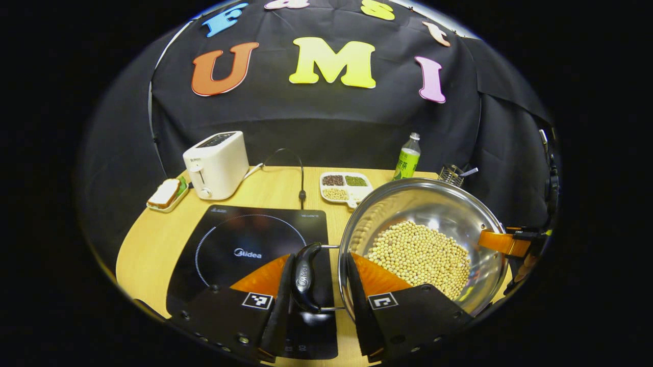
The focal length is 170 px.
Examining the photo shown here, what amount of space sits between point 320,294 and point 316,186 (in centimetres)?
33.9

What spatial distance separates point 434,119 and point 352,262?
76.7 centimetres

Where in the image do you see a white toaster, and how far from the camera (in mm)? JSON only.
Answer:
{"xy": [216, 162], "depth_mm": 325}

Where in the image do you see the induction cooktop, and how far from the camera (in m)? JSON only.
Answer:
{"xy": [245, 239], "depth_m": 0.234}

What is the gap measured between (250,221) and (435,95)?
0.863 m

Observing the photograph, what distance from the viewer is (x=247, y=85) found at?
46.0 centimetres

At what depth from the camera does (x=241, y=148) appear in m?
0.459

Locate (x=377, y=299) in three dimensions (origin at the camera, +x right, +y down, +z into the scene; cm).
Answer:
(2.7, 6.7, 6.1)

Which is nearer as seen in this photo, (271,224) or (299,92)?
(271,224)

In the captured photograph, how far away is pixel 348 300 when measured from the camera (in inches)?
3.48

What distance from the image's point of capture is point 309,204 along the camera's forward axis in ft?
1.290

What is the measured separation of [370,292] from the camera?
7.4 centimetres

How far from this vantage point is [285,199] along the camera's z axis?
41.0cm

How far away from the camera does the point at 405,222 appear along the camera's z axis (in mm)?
219

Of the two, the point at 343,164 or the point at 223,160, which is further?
the point at 343,164

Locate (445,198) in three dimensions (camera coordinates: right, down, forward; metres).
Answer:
(0.183, 0.021, 0.198)

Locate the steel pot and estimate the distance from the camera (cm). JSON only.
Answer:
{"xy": [408, 201], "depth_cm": 21.0}

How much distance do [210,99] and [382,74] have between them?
71.1cm

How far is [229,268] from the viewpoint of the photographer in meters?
0.181

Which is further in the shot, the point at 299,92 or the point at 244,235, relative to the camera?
the point at 299,92
